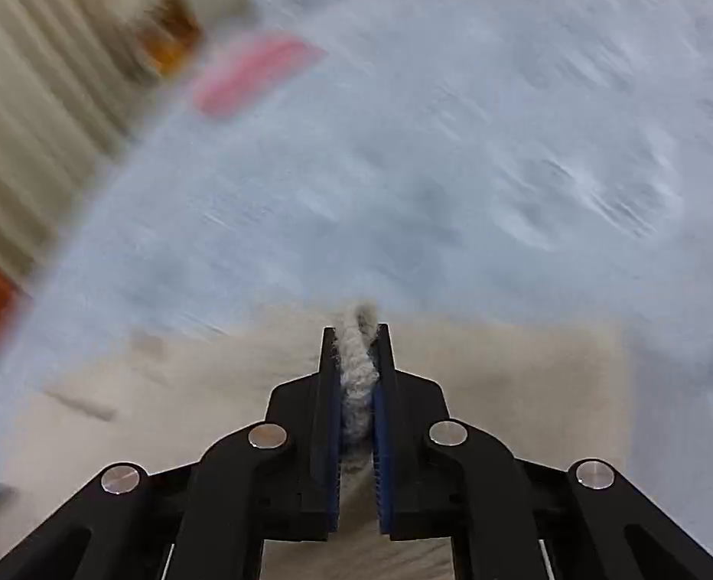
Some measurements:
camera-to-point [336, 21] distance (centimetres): 83
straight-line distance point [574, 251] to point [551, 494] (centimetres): 21
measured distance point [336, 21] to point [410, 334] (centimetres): 80
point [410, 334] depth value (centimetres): 26
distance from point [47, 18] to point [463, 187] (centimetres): 194
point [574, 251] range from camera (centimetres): 26
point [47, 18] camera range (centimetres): 137
